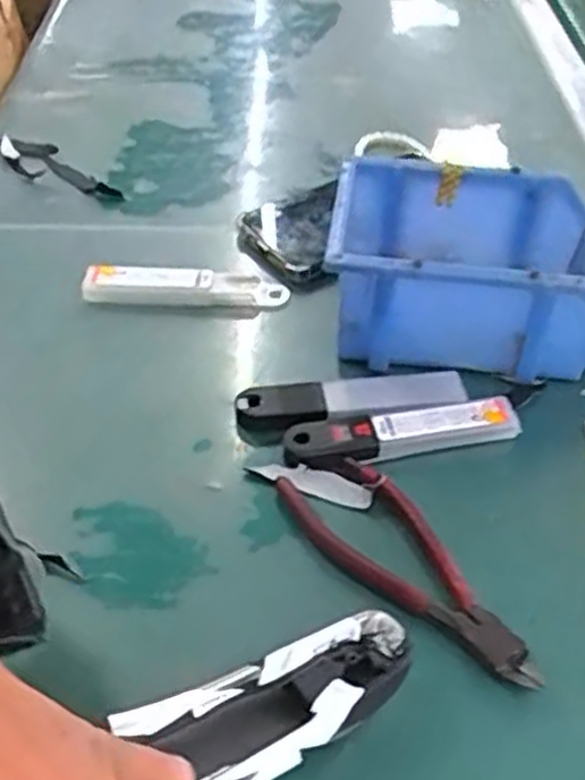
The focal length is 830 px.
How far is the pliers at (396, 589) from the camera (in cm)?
39.8
